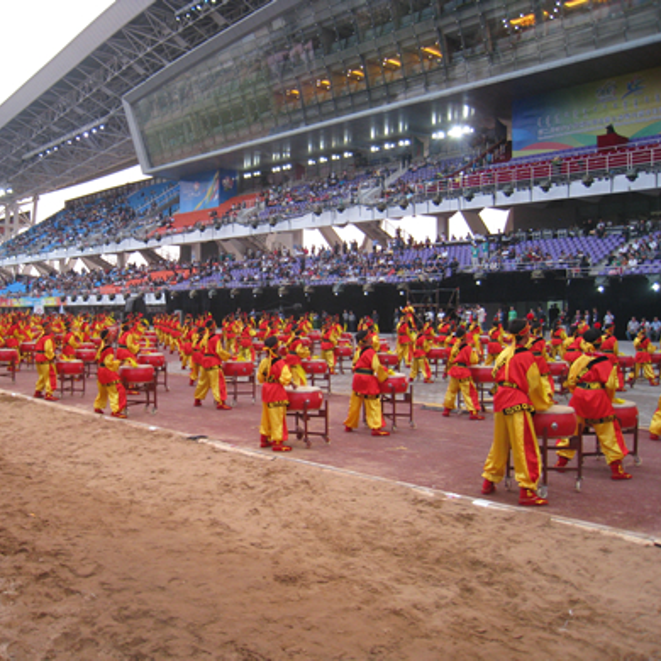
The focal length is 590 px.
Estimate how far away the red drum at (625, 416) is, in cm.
732.4
